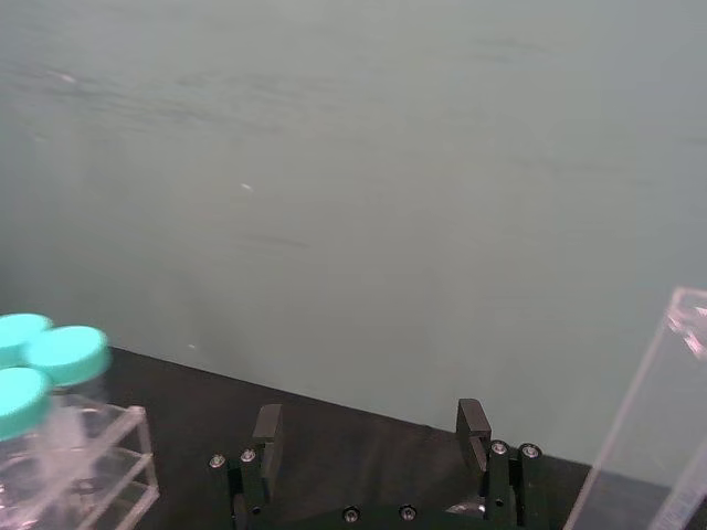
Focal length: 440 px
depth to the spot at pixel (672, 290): 23.2 in
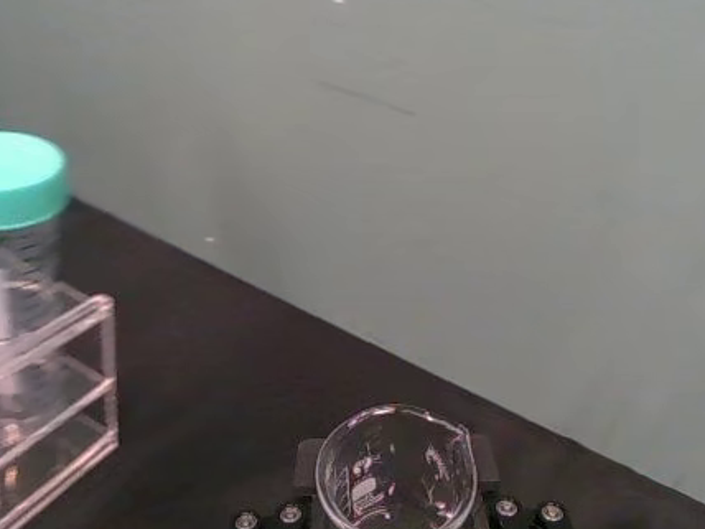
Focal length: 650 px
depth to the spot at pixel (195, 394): 11.3 in
